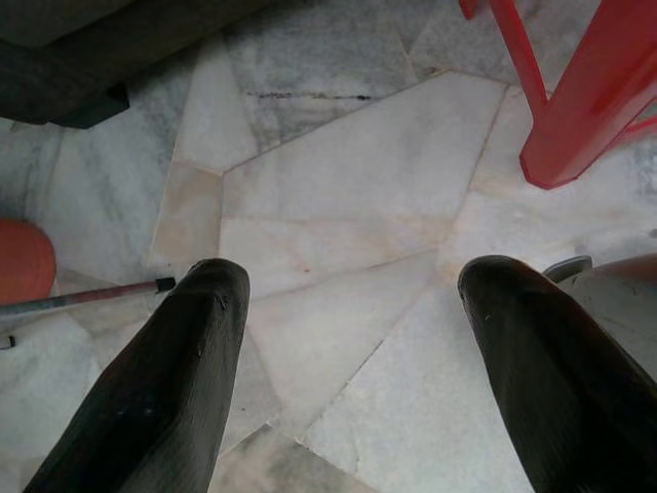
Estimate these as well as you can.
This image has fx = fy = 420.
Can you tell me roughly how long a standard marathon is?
A standard marathon is about 42.2 kilometres long.

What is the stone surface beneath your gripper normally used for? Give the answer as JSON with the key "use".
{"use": "walking on and standing furniture on"}

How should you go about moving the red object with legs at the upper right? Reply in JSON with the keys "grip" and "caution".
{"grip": "close the fingers firmly around one of its narrow red parts", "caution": "lift it slowly so it doesn't tip or scrape the floor"}

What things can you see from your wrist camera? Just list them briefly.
Black gripper fingers, marble floor, red legged object, dark furniture, thin rod, orange object

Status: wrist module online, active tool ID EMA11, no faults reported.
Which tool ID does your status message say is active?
The active tool ID is EMA11.

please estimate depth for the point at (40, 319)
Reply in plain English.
About 33.2 in from the camera.

